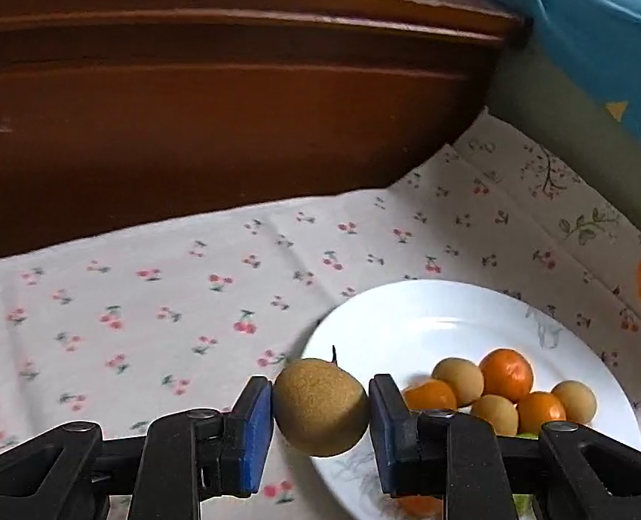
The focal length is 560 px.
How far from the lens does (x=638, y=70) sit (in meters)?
0.328

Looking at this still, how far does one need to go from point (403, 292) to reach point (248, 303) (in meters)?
0.097

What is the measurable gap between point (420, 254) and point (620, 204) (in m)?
0.153

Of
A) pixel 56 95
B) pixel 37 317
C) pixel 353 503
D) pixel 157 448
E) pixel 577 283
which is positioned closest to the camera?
pixel 157 448

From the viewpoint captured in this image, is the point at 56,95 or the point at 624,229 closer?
the point at 56,95

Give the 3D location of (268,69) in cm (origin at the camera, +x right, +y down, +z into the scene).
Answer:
(-3.6, -13.1, 37.3)

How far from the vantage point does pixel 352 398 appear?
5.45 inches

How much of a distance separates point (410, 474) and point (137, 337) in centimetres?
22.7

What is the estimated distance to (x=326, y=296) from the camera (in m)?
0.355

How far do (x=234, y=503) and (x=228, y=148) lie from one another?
255 mm

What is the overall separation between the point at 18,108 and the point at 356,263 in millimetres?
250

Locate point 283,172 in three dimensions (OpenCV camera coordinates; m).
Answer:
(-0.029, -0.068, 0.435)

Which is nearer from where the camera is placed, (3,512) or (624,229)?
(3,512)

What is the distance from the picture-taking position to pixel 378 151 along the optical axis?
0.456 meters

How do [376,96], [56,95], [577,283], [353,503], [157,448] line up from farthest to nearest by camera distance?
[376,96], [577,283], [56,95], [353,503], [157,448]

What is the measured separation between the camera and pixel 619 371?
1.123ft

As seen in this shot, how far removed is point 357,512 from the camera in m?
0.227

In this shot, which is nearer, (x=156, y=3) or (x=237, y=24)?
(x=156, y=3)

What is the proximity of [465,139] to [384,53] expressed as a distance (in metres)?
0.108

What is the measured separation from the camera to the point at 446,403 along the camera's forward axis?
0.265 m

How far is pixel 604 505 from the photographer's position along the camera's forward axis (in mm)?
63

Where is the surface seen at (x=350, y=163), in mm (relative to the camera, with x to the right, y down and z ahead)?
(24, -79, 453)

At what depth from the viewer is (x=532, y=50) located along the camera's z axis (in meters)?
0.420
